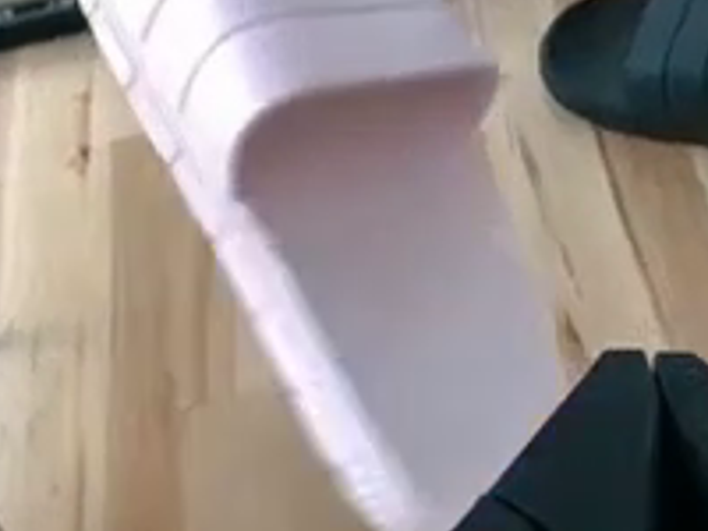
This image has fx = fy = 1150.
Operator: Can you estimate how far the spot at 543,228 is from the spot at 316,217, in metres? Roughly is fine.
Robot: 0.28
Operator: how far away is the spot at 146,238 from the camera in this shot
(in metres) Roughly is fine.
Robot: 0.62
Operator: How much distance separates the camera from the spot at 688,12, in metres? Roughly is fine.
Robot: 0.54
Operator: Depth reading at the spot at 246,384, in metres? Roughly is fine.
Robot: 0.56
